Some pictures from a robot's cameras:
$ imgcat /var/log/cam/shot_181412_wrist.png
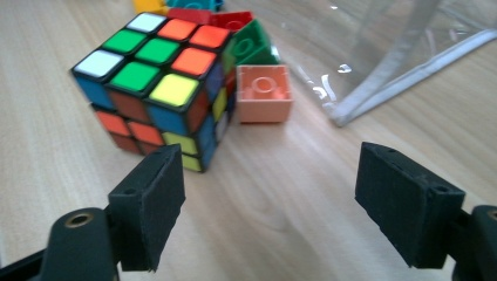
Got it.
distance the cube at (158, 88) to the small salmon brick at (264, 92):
68 mm.
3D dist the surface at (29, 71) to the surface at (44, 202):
116 mm.
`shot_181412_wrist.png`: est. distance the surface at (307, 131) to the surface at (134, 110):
104 mm.
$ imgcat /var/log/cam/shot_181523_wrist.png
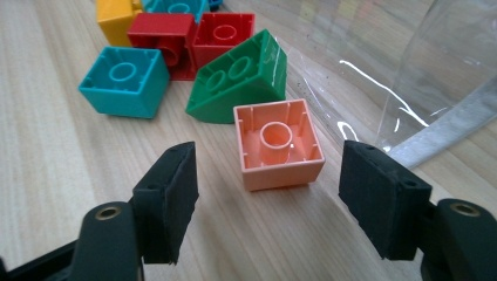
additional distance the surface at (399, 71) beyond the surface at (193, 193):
65 mm.
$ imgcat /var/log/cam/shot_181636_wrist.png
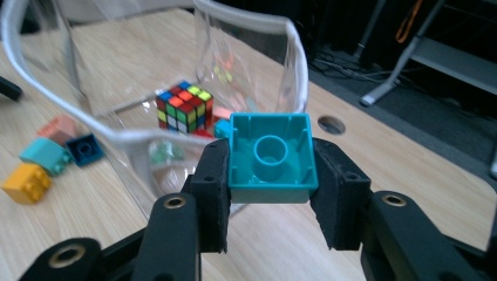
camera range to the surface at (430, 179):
382 mm.
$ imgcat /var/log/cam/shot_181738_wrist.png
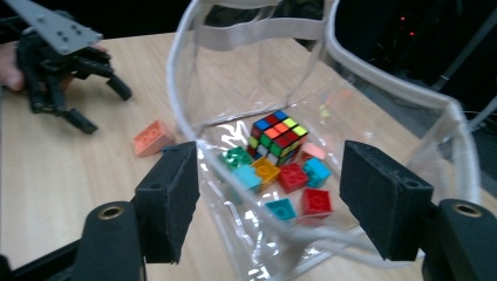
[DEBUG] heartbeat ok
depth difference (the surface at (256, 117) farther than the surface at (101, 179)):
120 mm.
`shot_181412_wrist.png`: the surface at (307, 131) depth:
166 mm.
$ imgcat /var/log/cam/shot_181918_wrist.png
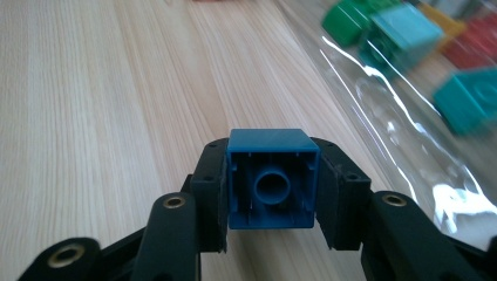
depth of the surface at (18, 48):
174 mm.
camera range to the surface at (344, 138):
150 mm.
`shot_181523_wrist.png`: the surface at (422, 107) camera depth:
137 mm.
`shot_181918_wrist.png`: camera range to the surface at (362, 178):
68 mm.
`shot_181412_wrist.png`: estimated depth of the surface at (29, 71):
190 mm.
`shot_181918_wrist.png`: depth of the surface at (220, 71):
172 mm.
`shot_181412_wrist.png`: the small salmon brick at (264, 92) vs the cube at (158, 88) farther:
The small salmon brick.
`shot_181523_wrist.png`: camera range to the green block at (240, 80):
118 mm.
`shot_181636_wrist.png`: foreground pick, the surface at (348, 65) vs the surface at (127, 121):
The surface at (127, 121).
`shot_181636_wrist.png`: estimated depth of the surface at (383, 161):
394 mm.
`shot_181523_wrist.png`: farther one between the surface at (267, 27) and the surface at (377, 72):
The surface at (267, 27).
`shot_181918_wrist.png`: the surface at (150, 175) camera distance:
133 mm.
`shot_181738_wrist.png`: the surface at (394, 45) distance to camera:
1757 mm.
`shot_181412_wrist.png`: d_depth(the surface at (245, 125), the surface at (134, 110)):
55 mm.
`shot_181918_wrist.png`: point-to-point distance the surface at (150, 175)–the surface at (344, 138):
110 mm.
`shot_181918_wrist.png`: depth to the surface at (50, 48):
175 mm.
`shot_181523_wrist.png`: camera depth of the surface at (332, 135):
130 mm.
